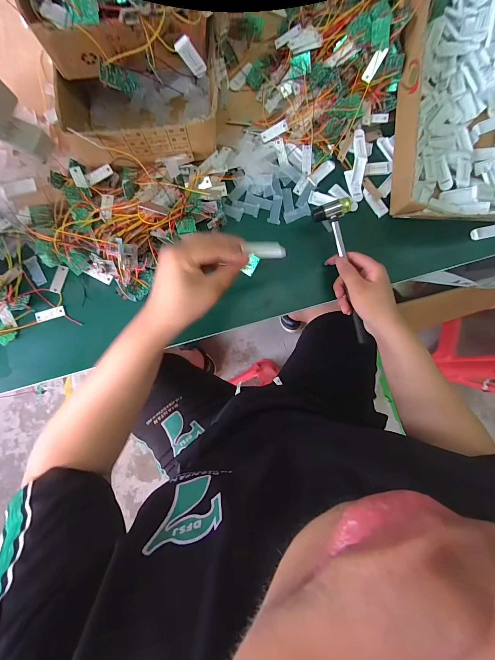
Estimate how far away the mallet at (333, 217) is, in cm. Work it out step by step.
Endpoints: (343, 198), (360, 343)
Real size ≈ 23.7 cm
Apparent size = √((360 − 343)² + (343 − 198)²) = 146 px
Focal length ≈ 290 px
Distance = focal length × real size / apparent size = 290 × 23.7 / 146 = 47.1 cm
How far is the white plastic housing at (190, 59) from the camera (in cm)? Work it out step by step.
Endpoints: (178, 38), (203, 76)
Real size ≈ 6.2 cm
Apparent size = √((203 − 178)² + (76 − 38)²) = 45 px
Distance = focal length × real size / apparent size = 290 × 6.2 / 45 = 40.0 cm
